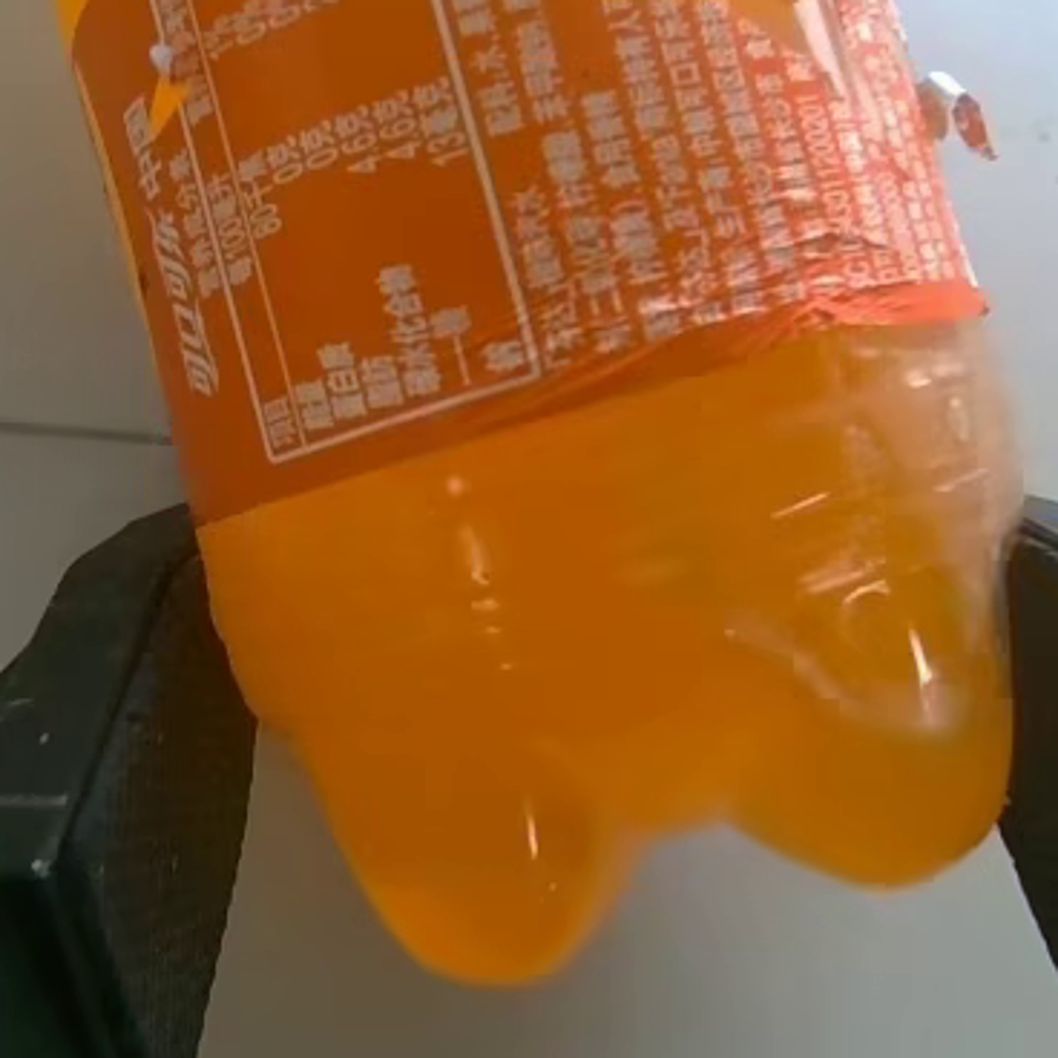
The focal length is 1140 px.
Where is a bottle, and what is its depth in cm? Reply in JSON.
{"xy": [570, 585], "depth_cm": 6.8}
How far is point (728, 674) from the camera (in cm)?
6.8
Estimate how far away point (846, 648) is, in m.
0.069
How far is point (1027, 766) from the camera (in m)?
0.079
